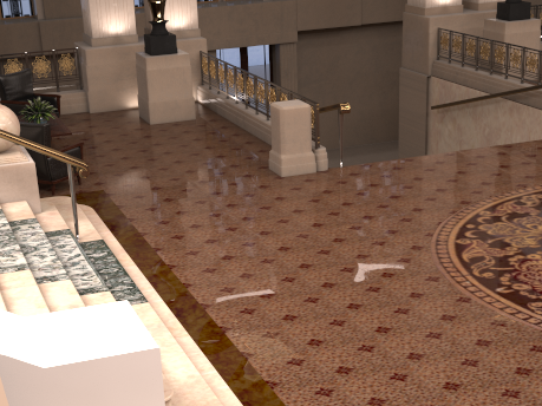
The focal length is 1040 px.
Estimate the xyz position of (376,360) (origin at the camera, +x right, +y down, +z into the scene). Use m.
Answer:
(0.77, 1.15, 7.52)

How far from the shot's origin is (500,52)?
654 inches

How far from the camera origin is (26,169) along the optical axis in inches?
405

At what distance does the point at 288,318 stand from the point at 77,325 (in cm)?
247

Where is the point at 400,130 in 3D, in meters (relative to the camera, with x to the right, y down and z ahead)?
(2.40, -1.31, 19.67)

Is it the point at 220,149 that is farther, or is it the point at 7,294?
the point at 220,149

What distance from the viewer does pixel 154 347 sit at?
591 cm

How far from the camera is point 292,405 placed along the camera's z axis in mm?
6886

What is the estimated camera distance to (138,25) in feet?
76.5

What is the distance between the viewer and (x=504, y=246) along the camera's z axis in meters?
9.85

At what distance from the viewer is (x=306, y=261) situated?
964 centimetres

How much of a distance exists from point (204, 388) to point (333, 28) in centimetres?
1961

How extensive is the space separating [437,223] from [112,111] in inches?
299

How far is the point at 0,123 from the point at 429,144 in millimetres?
10159

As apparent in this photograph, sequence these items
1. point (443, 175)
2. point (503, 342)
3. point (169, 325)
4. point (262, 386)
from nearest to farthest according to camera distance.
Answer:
1. point (262, 386)
2. point (503, 342)
3. point (169, 325)
4. point (443, 175)

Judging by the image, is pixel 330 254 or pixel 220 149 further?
pixel 220 149

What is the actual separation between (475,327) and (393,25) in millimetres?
18894

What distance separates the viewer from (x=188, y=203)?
11612 millimetres

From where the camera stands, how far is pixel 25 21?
22685mm

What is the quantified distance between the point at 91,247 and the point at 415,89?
1036 cm

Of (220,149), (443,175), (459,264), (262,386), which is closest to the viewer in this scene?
(262,386)

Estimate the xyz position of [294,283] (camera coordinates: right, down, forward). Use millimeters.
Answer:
(206, 708, 9087)

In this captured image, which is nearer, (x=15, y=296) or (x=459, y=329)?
(x=15, y=296)
